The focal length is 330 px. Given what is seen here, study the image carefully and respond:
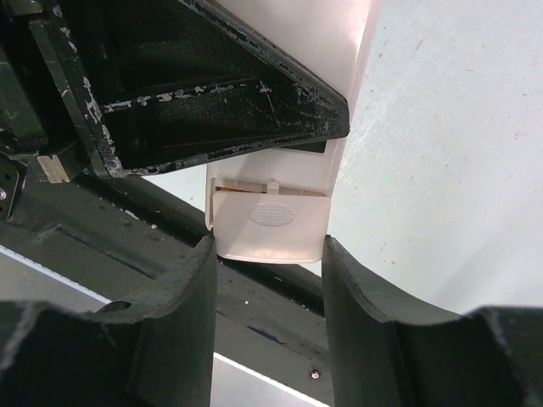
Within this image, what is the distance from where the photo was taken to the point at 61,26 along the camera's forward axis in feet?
0.296

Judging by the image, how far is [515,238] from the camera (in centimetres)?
31.2

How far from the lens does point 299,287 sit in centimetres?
36.4

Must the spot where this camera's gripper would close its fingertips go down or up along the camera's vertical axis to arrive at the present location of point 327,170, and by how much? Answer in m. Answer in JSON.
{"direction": "up", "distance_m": 0.031}

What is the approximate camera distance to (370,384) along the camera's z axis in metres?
0.072

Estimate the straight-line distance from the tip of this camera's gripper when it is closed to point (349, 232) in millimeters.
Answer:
191

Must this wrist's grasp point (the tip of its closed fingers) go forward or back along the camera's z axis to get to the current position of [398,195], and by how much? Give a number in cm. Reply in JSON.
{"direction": "forward", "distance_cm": 15.5}

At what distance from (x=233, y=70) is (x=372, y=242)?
0.259 m

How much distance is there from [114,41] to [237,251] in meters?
0.089

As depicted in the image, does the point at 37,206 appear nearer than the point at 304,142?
No

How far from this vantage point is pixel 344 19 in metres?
0.105

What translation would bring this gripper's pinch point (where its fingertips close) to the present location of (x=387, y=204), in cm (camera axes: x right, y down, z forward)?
(10.6, -1.8, 16.0)

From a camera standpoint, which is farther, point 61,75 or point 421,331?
point 61,75

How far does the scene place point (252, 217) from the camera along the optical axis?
140 millimetres

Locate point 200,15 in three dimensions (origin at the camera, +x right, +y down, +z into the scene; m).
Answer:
(-0.022, -0.056, 0.097)

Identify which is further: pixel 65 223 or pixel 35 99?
pixel 65 223

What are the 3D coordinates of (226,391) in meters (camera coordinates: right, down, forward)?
(-0.064, 0.245, 0.435)

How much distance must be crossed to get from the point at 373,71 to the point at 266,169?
180mm

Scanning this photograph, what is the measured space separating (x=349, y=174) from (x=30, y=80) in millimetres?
248

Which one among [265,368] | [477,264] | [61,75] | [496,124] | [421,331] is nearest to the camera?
[421,331]

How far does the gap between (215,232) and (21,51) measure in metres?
0.087

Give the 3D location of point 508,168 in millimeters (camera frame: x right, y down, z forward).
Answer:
(203, -33, 286)

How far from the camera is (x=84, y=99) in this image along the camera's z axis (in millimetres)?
99

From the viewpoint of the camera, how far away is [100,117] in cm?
10.3

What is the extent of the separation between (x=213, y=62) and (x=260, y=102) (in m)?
0.020

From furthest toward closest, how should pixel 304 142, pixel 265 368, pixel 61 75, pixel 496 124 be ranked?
pixel 265 368
pixel 496 124
pixel 304 142
pixel 61 75

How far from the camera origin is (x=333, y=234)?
12.89 inches
